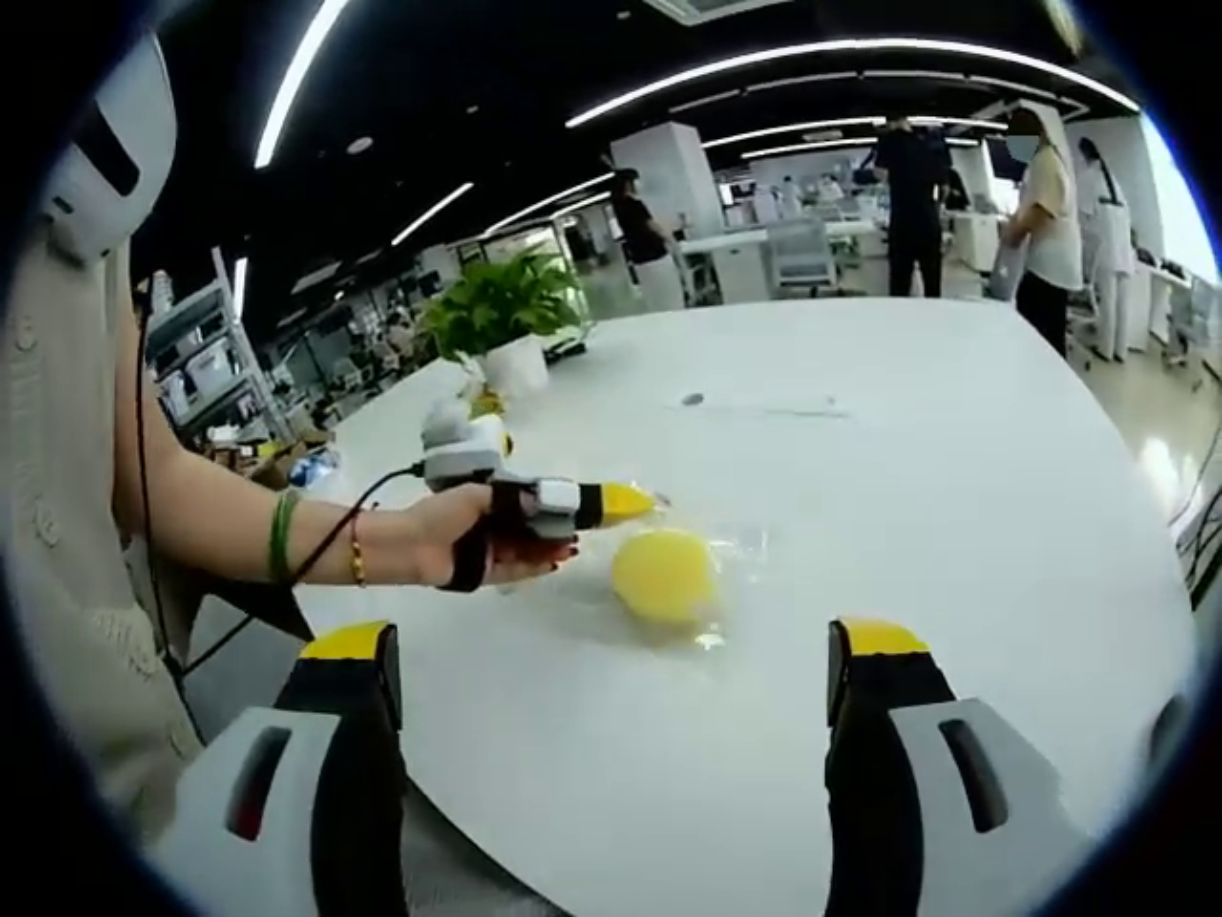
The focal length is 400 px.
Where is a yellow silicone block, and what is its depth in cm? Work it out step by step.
Position in the image: (663, 568)
Endpoints: (613, 576), (713, 576)
Apparent size = 713 − 613 = 100 px
Physical size ≈ 7.8 cm
Distance from the camera = focal length × physical size ÷ apparent size = 400 × 7.8 ÷ 100 = 31.2 cm
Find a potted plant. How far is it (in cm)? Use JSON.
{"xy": [493, 316], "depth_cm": 74.6}
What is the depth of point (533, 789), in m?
0.201
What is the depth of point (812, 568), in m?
0.297
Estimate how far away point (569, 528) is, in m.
0.307
